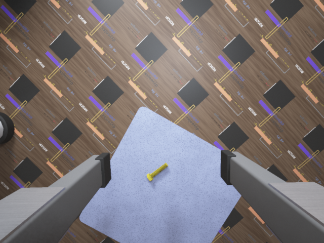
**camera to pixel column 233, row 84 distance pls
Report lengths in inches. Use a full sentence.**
Relative to the camera, pixel column 233, row 84 sits at a depth of 15.3 inches.

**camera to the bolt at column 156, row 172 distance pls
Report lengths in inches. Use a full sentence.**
Relative to the camera, the bolt at column 156, row 172 sits at a depth of 15.5 inches.

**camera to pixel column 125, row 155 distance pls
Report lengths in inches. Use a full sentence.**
Relative to the camera, pixel column 125, row 155 sits at a depth of 16.0 inches.

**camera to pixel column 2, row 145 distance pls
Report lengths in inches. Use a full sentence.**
Relative to the camera, pixel column 2, row 145 sits at a depth of 16.1 inches.

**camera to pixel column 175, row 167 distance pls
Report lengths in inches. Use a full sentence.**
Relative to the camera, pixel column 175, row 167 sits at a depth of 16.0 inches.

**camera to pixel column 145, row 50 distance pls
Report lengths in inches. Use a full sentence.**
Relative to the camera, pixel column 145, row 50 sits at a depth of 15.2 inches.

